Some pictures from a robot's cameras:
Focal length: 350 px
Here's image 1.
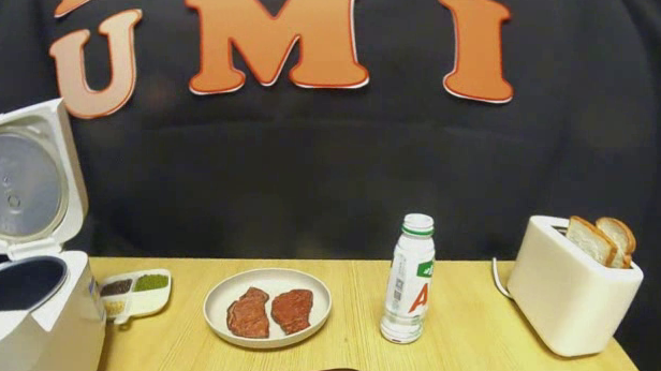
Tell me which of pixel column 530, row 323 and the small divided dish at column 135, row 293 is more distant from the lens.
the small divided dish at column 135, row 293
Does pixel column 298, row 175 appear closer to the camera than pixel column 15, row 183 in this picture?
no
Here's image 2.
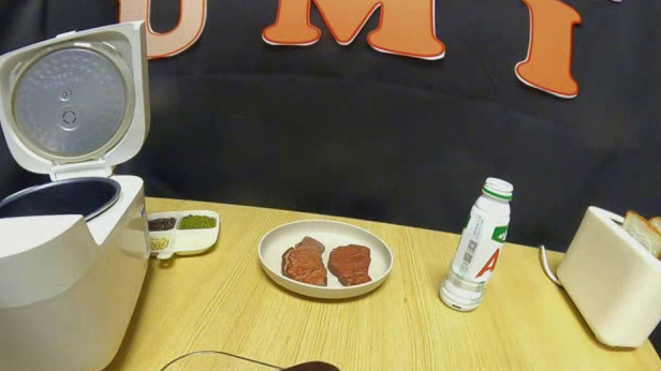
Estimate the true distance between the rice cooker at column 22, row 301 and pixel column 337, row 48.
about 680 millimetres
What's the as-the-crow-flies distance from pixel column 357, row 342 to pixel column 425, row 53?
about 608 millimetres
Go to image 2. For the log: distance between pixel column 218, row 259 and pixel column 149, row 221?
about 201 millimetres
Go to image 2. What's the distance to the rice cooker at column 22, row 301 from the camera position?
about 161 millimetres
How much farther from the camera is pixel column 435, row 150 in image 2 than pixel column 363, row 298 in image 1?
148 millimetres
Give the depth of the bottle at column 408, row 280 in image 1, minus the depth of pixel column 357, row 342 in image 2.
64 millimetres
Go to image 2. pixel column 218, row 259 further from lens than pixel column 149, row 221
no
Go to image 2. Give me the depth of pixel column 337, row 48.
about 654 millimetres
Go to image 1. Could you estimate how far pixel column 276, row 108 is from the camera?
about 684 millimetres
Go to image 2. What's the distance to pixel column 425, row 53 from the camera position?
about 638 millimetres
